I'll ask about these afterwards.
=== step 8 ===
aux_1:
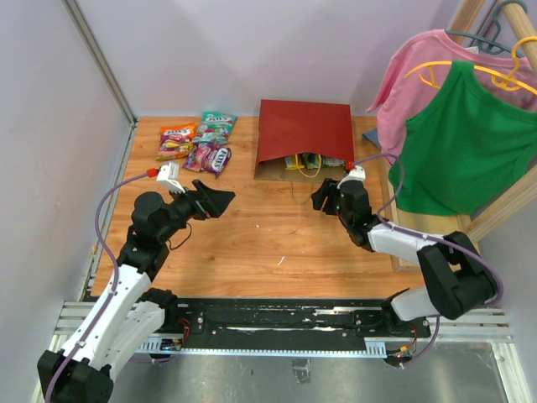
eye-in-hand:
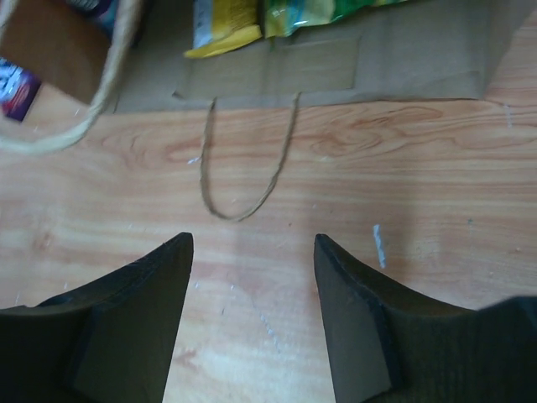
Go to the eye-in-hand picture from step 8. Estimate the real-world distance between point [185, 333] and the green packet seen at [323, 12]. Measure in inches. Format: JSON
{"result_in": 9.6}
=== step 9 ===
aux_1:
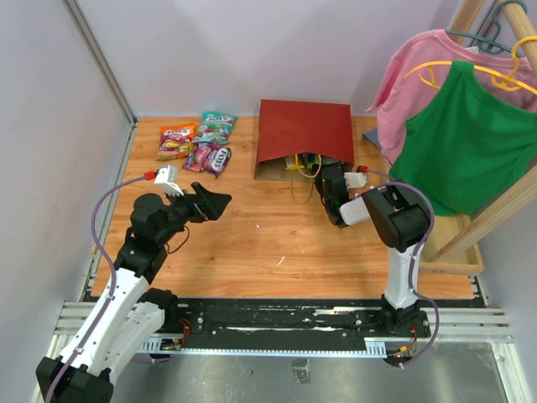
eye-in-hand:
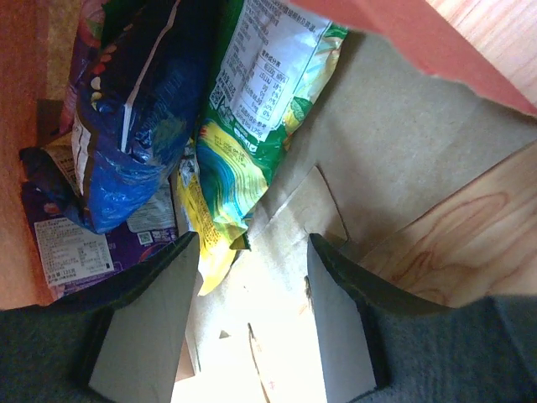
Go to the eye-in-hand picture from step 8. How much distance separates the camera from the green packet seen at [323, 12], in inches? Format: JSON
{"result_in": 8.5}
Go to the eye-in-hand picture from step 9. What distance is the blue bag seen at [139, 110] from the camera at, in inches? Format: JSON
{"result_in": 5.7}
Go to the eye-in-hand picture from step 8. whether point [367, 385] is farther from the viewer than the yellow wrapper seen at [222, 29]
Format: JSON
{"result": false}
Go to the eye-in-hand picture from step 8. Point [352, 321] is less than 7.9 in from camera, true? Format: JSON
{"result": true}
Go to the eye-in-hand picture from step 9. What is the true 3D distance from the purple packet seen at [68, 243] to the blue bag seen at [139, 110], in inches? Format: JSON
{"result_in": 7.2}
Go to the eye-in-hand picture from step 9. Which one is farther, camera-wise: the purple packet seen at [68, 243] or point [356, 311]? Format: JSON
{"result": "purple packet seen at [68, 243]"}
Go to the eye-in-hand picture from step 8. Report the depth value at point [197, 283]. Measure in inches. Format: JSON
{"result_in": 9.5}
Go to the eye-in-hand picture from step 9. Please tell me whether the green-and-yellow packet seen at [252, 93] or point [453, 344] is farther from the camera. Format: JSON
{"result": "green-and-yellow packet seen at [252, 93]"}
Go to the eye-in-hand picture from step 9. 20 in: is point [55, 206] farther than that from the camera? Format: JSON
{"result": false}
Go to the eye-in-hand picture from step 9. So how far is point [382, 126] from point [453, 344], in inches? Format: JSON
{"result_in": 3.7}
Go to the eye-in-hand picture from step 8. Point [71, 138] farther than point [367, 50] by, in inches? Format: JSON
{"result_in": 4.0}
